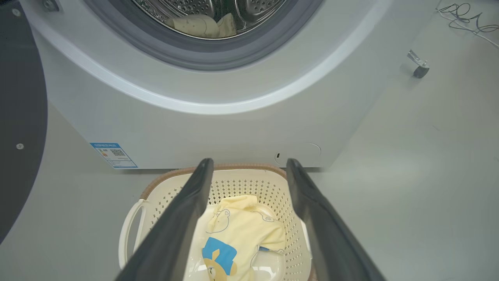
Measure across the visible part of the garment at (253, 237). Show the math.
True size ≈ 15.7 cm
Endpoints: (208, 237), (285, 237)
Size in the image = 285 - 208 = 77 px
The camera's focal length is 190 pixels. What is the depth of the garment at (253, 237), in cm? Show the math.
Depth = focal length · true size / size in the image = 190 · 15.7 / 77 = 38.7 cm
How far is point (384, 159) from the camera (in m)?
0.573
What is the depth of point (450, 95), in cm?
79.7
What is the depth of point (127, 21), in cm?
24.4
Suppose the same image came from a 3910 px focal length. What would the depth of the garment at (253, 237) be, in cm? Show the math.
Depth = focal length · true size / size in the image = 3910 · 15.7 / 77 = 797.2 cm
